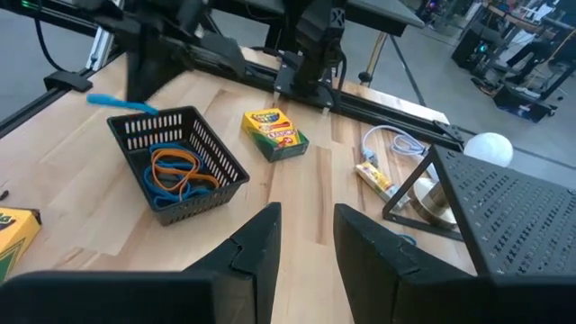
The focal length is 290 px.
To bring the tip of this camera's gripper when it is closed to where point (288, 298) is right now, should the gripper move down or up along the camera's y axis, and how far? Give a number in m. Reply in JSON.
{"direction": "down", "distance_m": 0.125}

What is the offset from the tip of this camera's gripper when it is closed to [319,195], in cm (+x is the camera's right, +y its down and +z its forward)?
(3.9, 2.9, 32.4)

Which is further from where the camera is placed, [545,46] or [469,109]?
[545,46]

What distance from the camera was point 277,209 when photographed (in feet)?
0.32

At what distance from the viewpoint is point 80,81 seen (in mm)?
452

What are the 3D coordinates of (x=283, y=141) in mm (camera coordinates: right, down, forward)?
(-3, -34, 458)

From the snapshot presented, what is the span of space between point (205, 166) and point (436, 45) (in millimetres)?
5641

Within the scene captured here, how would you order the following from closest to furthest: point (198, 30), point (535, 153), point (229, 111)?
point (198, 30)
point (229, 111)
point (535, 153)

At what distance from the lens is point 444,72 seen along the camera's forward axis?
3.98m

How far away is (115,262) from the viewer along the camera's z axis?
11.27 inches

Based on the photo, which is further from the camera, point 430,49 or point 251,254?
point 430,49

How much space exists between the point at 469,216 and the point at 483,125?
3.38 m

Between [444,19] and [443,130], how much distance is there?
17.041ft

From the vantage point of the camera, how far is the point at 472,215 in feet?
0.90

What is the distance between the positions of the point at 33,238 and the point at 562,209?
21.83 inches

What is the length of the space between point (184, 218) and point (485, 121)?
3662 mm

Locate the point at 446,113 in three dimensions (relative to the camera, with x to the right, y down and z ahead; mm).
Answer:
(1645, -505, 2964)

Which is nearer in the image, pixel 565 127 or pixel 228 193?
pixel 228 193

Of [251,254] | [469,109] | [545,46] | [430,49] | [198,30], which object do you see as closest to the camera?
[251,254]

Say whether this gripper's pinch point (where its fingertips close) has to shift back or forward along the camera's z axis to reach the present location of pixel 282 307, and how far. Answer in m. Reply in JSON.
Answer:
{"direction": "forward", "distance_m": 0.192}

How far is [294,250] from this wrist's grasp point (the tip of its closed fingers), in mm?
260

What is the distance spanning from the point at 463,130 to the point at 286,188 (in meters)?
2.93

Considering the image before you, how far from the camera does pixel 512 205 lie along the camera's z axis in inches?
11.94

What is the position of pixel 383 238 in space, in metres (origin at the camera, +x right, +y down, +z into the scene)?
(0.025, 0.020, 0.075)

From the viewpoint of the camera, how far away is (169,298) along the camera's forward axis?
0.110ft

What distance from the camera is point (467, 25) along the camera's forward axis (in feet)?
13.76

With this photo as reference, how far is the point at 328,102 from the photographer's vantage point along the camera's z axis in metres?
0.60
